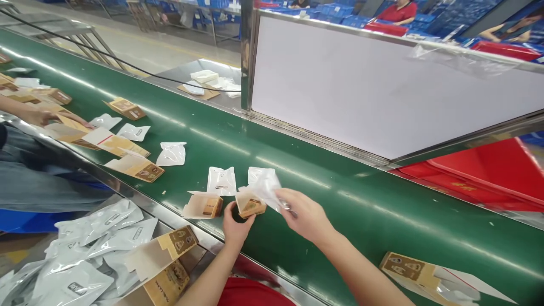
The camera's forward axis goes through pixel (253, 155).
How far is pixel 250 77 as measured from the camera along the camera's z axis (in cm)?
53.6

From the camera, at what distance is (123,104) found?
63.6 cm

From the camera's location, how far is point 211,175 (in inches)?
19.67

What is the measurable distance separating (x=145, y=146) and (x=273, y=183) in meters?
0.640

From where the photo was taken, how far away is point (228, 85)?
92.0 cm

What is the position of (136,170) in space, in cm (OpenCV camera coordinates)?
(-36.1, 6.2, 41.4)

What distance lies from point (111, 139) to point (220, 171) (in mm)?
357

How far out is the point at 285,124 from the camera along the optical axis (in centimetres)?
72.0

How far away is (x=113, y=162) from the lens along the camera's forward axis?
0.397 meters

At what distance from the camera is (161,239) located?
0.294 metres

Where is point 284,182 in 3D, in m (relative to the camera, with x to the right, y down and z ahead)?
(0.126, 0.148, 0.538)

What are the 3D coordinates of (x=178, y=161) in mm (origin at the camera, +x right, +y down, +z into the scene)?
(-303, 36, 542)

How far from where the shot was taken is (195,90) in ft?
2.573

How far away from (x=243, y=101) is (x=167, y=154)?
483 millimetres

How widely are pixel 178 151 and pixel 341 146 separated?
0.750m

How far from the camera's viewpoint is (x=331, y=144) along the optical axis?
2.163 feet

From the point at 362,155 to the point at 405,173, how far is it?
0.713 feet
